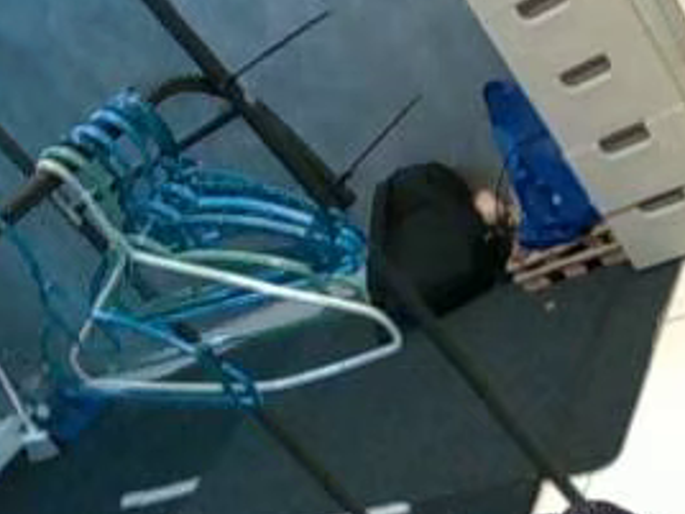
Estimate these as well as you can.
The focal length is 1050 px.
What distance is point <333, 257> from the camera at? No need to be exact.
Somewhere near 78 centimetres.

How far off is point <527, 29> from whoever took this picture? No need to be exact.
Close to 173 centimetres.

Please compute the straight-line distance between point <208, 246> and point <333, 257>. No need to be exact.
Around 10 centimetres, point to point.

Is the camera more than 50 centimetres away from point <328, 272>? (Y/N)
Y

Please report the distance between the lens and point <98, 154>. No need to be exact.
It's 80 centimetres away.

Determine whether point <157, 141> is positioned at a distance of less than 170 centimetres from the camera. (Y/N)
Y

